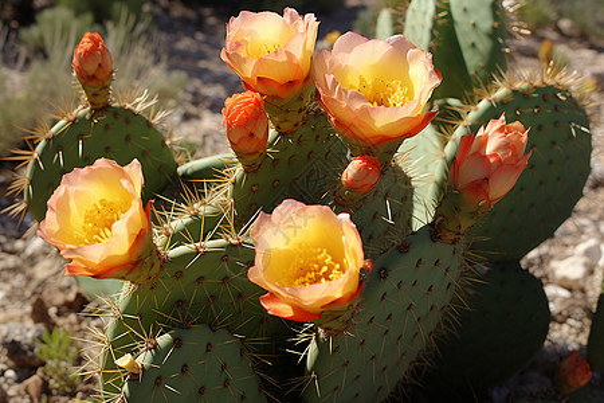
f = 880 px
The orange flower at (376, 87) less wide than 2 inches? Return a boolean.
False
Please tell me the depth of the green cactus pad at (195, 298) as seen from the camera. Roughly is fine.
About 23 inches.
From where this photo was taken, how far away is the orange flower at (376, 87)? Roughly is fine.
About 21 inches.
